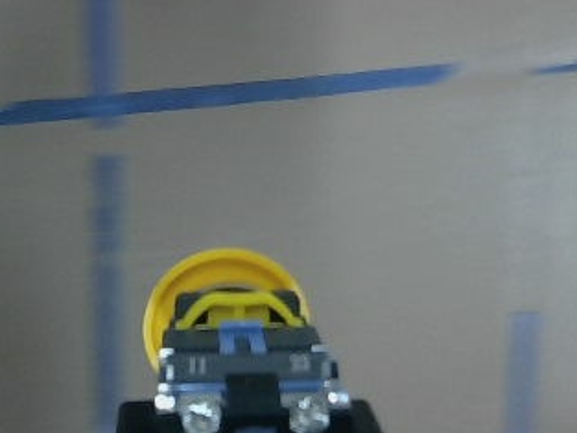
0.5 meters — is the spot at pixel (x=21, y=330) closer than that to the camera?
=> Yes.
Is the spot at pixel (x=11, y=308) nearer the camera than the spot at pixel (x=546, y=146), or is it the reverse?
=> The spot at pixel (x=11, y=308).
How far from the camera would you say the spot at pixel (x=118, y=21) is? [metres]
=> Around 0.342 meters.
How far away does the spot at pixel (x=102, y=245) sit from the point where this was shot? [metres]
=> Around 0.361 meters.
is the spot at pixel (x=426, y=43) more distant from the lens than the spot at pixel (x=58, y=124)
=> Yes.
